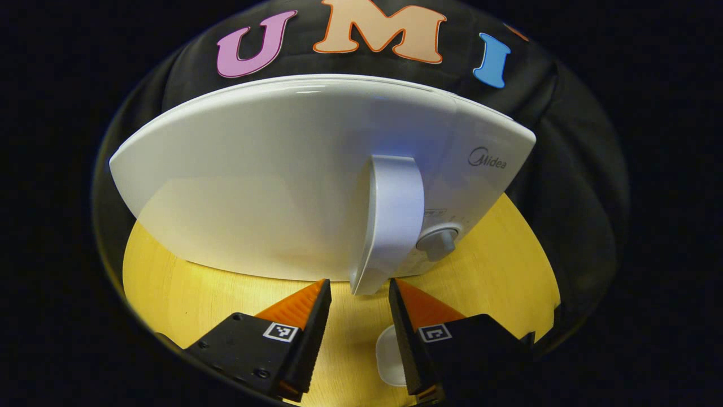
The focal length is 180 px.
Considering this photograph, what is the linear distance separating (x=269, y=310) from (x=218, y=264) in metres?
0.172

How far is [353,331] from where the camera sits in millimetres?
176

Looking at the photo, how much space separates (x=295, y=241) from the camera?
132mm

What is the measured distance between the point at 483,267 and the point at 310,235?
30.7 centimetres

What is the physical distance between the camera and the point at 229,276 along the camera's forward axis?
7.66 inches

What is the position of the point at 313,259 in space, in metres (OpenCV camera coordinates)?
(-0.045, 0.057, 0.162)

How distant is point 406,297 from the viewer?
0.105m

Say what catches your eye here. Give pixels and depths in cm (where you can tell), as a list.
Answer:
- grey knob (438, 243): 13.4 cm
- white microwave (271, 186): 9.0 cm
- grey door handle (391, 217)

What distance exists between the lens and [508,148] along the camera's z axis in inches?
2.94

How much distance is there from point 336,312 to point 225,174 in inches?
8.37

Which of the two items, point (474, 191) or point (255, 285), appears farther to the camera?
point (255, 285)

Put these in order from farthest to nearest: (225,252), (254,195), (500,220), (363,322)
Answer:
(500,220), (363,322), (225,252), (254,195)

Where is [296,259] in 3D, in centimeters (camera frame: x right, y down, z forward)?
(-6.2, 5.8, 16.0)

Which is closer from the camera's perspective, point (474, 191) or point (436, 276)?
point (474, 191)

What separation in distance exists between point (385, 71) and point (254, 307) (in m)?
0.621

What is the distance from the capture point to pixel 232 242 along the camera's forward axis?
0.443 ft

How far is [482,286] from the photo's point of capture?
0.230m

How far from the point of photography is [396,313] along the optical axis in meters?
0.093
